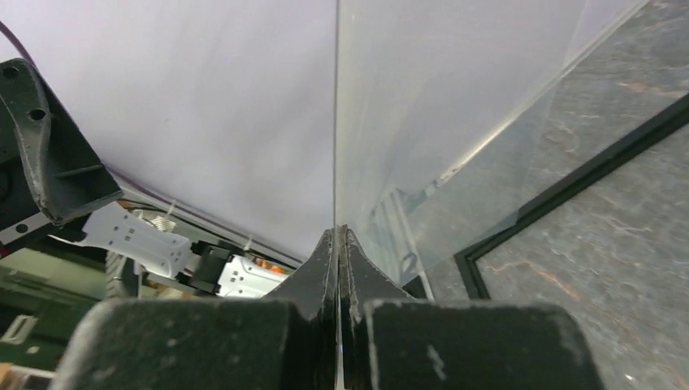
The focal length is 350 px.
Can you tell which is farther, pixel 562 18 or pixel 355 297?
pixel 562 18

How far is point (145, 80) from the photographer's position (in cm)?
55.8

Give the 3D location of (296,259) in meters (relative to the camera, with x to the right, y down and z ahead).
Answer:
(-0.110, 0.150, 0.834)

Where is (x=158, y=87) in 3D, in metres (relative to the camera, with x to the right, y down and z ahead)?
(-0.299, -0.177, 0.567)

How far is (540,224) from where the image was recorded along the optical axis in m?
0.445

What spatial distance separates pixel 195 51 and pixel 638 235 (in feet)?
2.027

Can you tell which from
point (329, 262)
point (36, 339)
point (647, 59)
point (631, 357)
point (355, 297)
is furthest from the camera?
point (36, 339)

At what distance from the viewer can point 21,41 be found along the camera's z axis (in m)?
0.508

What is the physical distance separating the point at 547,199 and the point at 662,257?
138mm

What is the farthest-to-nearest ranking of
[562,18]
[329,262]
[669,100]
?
[562,18], [669,100], [329,262]

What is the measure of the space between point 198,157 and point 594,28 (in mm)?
680

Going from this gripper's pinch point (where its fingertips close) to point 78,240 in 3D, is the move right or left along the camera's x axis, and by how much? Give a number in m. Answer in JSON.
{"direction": "left", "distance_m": 0.283}

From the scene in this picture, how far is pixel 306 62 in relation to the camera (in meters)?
0.559

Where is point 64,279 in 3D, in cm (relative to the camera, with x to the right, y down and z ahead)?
(-296.4, 89.1, 370.8)

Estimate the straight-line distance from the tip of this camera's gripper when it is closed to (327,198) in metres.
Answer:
0.584

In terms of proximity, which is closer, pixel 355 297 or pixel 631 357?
pixel 355 297

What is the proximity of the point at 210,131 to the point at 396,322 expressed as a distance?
2.127 ft

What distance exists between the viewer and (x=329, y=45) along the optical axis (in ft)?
1.793

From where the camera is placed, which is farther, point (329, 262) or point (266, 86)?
point (266, 86)

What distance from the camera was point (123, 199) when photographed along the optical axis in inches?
26.03

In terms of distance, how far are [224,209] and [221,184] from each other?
6.3 cm

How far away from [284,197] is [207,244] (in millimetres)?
208

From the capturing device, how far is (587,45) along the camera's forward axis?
516 mm

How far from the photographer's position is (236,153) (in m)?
0.652

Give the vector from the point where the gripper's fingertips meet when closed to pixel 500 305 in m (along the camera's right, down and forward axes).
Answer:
(0.017, -0.006, -0.116)

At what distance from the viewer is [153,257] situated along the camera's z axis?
0.472 metres

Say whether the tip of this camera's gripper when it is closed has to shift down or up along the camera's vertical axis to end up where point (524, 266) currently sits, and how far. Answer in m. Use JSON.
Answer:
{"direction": "down", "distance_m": 0.071}
